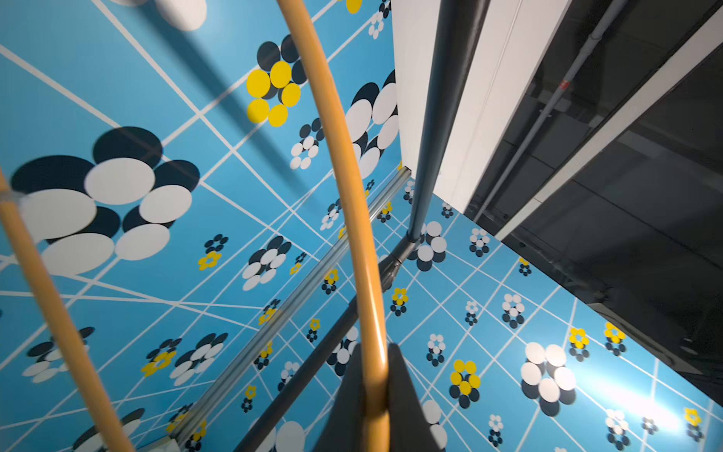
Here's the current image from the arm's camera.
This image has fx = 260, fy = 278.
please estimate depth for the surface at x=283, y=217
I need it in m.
0.554 metres
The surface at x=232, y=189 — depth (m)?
0.411 metres
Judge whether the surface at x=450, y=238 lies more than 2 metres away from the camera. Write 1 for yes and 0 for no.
0
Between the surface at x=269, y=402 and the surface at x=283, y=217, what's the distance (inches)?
20.7 inches
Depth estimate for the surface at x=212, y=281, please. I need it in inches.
20.1 inches
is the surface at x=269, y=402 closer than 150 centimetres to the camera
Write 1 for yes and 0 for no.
1
